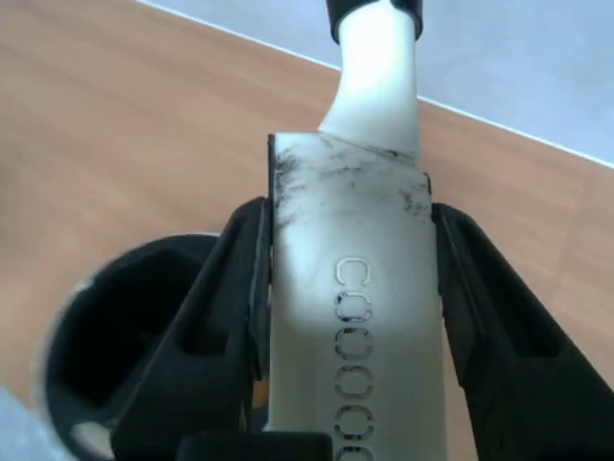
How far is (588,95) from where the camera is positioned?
483mm

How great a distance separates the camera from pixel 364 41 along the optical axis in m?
0.14

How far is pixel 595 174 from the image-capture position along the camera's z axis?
52.5 cm

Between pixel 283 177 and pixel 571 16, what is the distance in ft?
1.50

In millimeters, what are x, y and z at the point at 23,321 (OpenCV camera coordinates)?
(-295, 95, 481)

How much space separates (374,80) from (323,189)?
39mm

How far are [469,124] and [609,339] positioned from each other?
0.968 ft

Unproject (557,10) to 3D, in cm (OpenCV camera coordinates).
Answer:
(24.8, -21.8, 44.4)

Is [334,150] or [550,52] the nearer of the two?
[334,150]

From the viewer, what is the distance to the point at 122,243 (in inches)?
20.95

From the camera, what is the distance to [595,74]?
46.6 centimetres

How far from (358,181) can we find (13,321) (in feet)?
1.62

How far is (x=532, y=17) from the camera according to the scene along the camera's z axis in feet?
1.51

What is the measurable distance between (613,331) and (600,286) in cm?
5.0

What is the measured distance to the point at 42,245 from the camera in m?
0.54

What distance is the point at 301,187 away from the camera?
121 millimetres

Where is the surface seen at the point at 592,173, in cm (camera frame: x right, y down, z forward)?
(33.4, -6.7, 52.6)

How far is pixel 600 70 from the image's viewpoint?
18.08 inches

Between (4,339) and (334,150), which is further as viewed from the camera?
(4,339)

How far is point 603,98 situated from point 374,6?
0.45m
